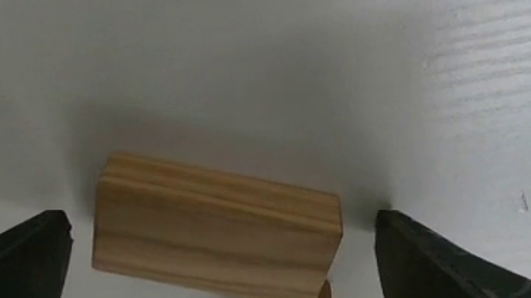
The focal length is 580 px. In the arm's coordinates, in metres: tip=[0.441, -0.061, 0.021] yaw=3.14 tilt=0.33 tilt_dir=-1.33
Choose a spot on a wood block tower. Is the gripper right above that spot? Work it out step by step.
Wood block tower: at (214, 232)
Going straight down, the gripper lands at: (217, 221)
Gap right in the image ≈ 0.000 m
Gap up in the image ≈ 0.005 m
Image right, in the arm's axes = (cos(yaw), sin(yaw)) = (cos(3.14), sin(3.14)) = (-1.000, 0.002)
Image up, in the arm's axes = (-sin(yaw), cos(yaw)) = (-0.002, -1.000)
Move = gap right · image right + gap up · image up = 0.000 · (-1.000, 0.002) + 0.005 · (-0.002, -1.000) = (0.000, -0.005) m
Goal = tip + move = (0.441, -0.061) + (0.000, -0.005) = (0.441, -0.066) m
Length of the move = √(0.000² + (-0.005)²) = 0.005 m
Lined up (within 0.02 m)? 0.005 < 0.02, so yes
